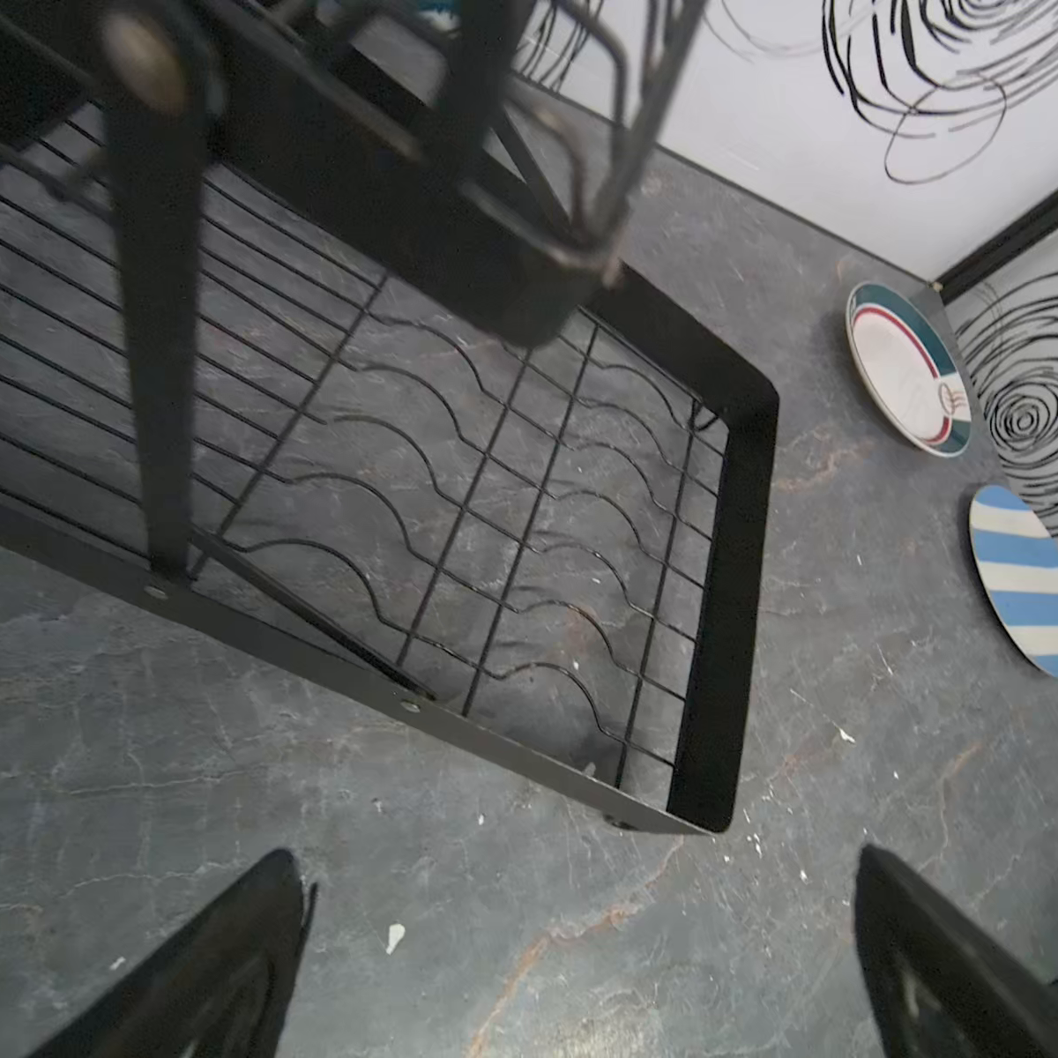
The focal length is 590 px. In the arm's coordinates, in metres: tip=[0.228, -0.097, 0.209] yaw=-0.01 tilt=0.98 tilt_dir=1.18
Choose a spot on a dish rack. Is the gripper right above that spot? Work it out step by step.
Dish rack: at (185, 200)
Going straight down, the gripper lands at: (344, 838)
Offset right in the picture ≈ -0.070 m
Offset up in the picture ≈ 0.076 m
Picture right, in the arm's axes = (cos(yaw), sin(yaw)) = (cos(-0.01), sin(-0.01)) = (1.000, -0.010)
Picture up, in the arm's axes = (-sin(yaw), cos(yaw)) = (0.010, 1.000)
Move = offset right · picture right + offset up · picture up = -0.070 · (1.000, -0.010) + 0.076 · (0.010, 1.000) = (-0.069, 0.077) m
Goal = tip + move = (0.228, -0.097) + (-0.069, 0.077) = (0.159, -0.020) m
Distance to move = √((-0.069)² + 0.077²) = 0.103 m
Lined up (within 0.02 m)? 0.103 ≥ 0.02, so no
